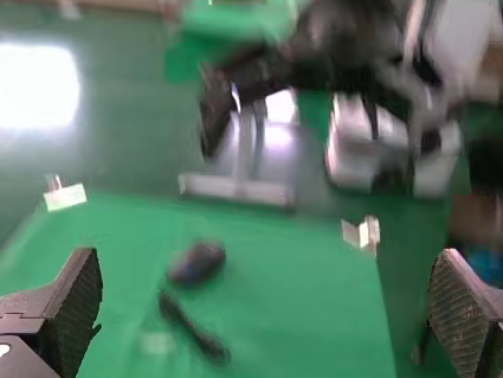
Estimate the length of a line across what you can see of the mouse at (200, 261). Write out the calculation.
True size ≈ 8.0 cm
Endpoints: (171, 282), (222, 247)
Size in the image = √((222 - 171)² + (282 - 247)²) = 62 px
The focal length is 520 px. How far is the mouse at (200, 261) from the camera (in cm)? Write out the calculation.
Depth = focal length · true size / size in the image = 520 · 8.0 / 62 = 67.1 cm
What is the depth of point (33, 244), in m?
0.702
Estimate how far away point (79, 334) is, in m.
0.137
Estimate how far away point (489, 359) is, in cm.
12.2
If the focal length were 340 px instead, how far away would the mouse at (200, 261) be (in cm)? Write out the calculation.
Depth = focal length · true size / size in the image = 340 · 8.0 / 62 = 43.9 cm
